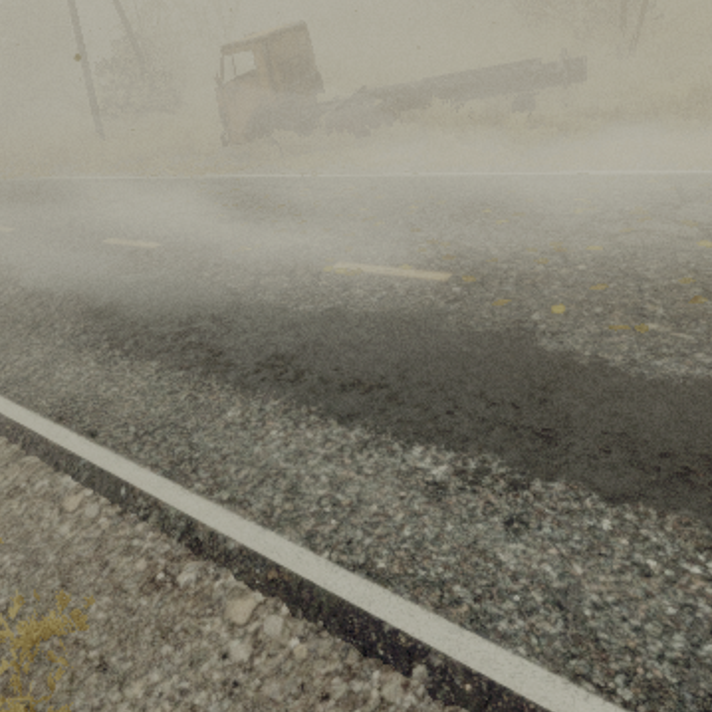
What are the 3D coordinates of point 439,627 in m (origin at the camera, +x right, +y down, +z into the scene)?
(0.42, 1.44, 3.56)

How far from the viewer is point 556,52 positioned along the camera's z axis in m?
16.5

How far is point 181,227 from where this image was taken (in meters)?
10.2

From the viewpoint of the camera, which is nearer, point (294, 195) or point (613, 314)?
point (613, 314)

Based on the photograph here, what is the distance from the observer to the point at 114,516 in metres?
4.85

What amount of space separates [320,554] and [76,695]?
1.65m

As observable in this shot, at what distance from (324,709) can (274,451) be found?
1.96 m

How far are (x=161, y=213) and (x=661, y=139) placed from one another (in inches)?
324

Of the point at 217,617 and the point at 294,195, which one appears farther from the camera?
the point at 294,195

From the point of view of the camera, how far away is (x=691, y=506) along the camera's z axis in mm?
3934

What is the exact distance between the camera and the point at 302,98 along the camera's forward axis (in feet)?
50.0

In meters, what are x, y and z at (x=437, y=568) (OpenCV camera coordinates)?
(0.44, 1.23, 3.86)

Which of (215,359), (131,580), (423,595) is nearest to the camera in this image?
(423,595)

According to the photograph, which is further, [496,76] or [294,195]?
[496,76]

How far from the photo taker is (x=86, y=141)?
859 inches

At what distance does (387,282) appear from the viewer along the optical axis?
6995 millimetres

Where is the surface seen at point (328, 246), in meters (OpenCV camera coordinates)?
(-0.40, -1.43, 8.22)

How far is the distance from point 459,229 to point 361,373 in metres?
3.16

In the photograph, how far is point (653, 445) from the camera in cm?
436

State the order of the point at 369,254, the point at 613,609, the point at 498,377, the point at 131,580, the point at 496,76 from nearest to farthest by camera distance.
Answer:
the point at 613,609 → the point at 131,580 → the point at 498,377 → the point at 369,254 → the point at 496,76

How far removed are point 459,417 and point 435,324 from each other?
4.57 feet

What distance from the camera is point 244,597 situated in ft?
13.2
